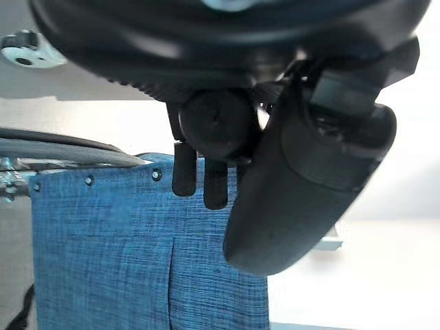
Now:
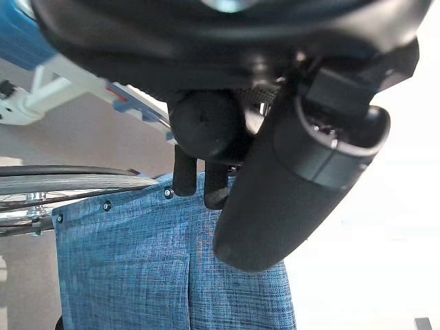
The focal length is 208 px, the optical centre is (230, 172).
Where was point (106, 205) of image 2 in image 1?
[88, 179]
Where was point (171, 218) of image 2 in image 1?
[157, 200]
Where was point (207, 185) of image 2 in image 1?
[206, 178]
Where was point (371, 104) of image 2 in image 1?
on the gripper
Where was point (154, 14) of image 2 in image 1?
on the gripper
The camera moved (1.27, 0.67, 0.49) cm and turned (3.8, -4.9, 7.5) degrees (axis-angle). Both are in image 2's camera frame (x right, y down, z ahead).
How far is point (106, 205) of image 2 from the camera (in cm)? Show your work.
In image 1: (88, 179)
Lens distortion: small
Corrected for the turn = (88, 179) rotated by (-3.8, 4.9, -7.5) degrees = (115, 209)
Shift in x = 115 - 106 = 9 px, too small to triangulate
Estimated depth ≈ 26.7 cm
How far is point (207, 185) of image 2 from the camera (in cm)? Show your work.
In image 1: (206, 178)
Lens distortion: small
Corrected for the turn = (206, 178) rotated by (-3.8, 4.9, -7.5) degrees = (226, 194)
Shift in x = 226 - 207 = 19 px
Pixels from centre = 226 - 230 = -4 px
Depth = (focal length * move right - pixels from centre * move ahead) / shift = (208 * 1.27 - (-4) * 0.49) / 19 = (264.16 - (-1.96)) / 19 = 266.12 / 19 = 14.0 cm
